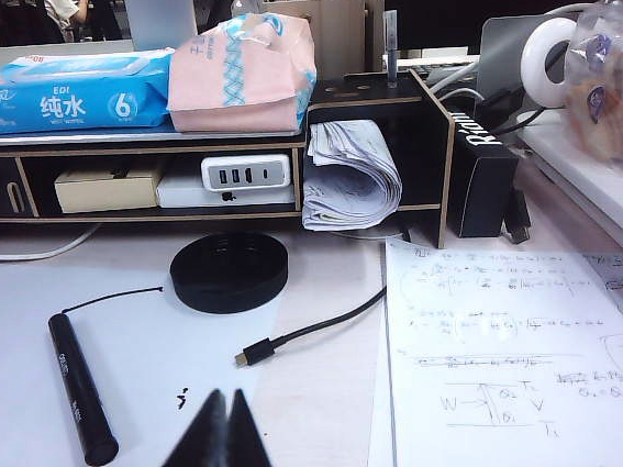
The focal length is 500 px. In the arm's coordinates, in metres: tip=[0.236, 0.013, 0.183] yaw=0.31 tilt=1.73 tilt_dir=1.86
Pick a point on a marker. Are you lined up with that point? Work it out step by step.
Marker: at (81, 384)
Going straight down, the gripper lands: below the picture
Error right in the picture ≈ -0.126 m
Error up in the picture ≈ 0.171 m
Picture right, in the arm's axes = (cos(yaw), sin(yaw)) = (cos(0.31), sin(0.31)) = (0.952, 0.305)
Picture up, in the arm's axes = (-sin(yaw), cos(yaw)) = (-0.305, 0.952)
Move = error right * picture right + error up * picture up = -0.126 * (0.952, 0.305) + 0.171 * (-0.305, 0.952) = (-0.172, 0.124) m
Goal = tip + move = (0.236, 0.013) + (-0.172, 0.124) = (0.064, 0.137) m
Distance to move = sqrt((-0.172)^2 + 0.124^2) = 0.212 m
Lined up (within 0.02 m)? 0.212 >= 0.02, so no
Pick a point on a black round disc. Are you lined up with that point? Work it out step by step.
Black round disc: at (227, 268)
Going straight down, the gripper lands: below the picture
Error right in the picture ≈ -0.047 m
Error up in the picture ≈ 0.295 m
Picture right, in the arm's axes = (cos(yaw), sin(yaw)) = (cos(0.31), sin(0.31)) = (0.952, 0.305)
Picture up, in the arm's axes = (-sin(yaw), cos(yaw)) = (-0.305, 0.952)
Move = error right * picture right + error up * picture up = -0.047 * (0.952, 0.305) + 0.295 * (-0.305, 0.952) = (-0.135, 0.267) m
Goal = tip + move = (0.236, 0.013) + (-0.135, 0.267) = (0.101, 0.280) m
Distance to move = sqrt((-0.135)^2 + 0.267^2) = 0.299 m
Lined up (within 0.02 m)? 0.299 >= 0.02, so no
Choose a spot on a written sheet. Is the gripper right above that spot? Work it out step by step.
Written sheet: at (502, 356)
Going straight down, the gripper lands: below the picture
Error right in the picture ≈ 0.141 m
Error up in the picture ≈ 0.192 m
Picture right, in the arm's axes = (cos(yaw), sin(yaw)) = (cos(0.31), sin(0.31)) = (0.952, 0.305)
Picture up, in the arm's axes = (-sin(yaw), cos(yaw)) = (-0.305, 0.952)
Move = error right * picture right + error up * picture up = 0.141 * (0.952, 0.305) + 0.192 * (-0.305, 0.952) = (0.076, 0.226) m
Goal = tip + move = (0.236, 0.013) + (0.076, 0.226) = (0.312, 0.239) m
Distance to move = sqrt(0.076^2 + 0.226^2) = 0.238 m
Lined up (within 0.02 m)? 0.238 >= 0.02, so no
